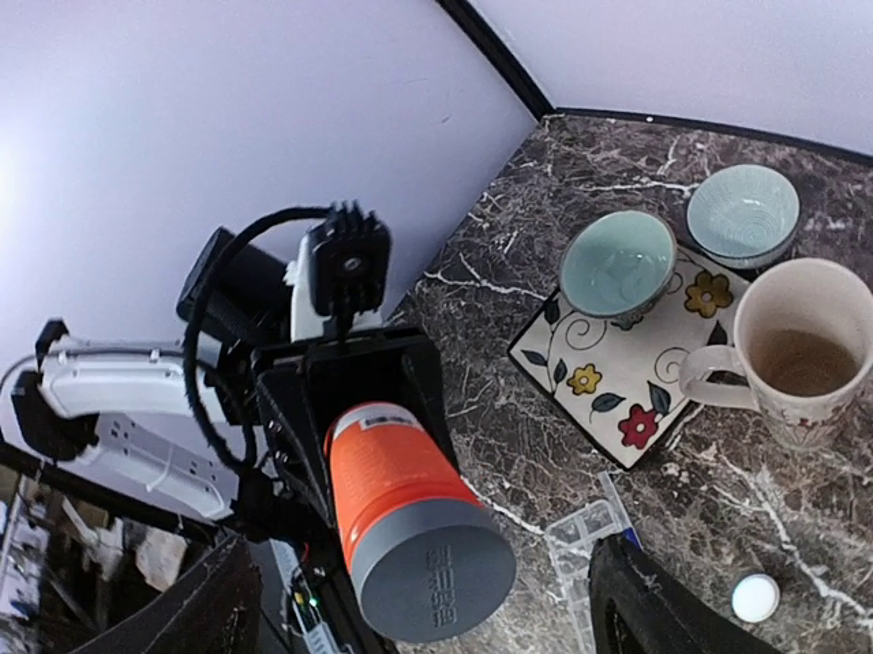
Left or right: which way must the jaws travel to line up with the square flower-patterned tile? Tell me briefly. Relative to the end effector, the square flower-patterned tile falls on the right.
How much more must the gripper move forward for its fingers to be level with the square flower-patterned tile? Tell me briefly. The approach depth from the fingertips to the square flower-patterned tile is about 30.0 cm.
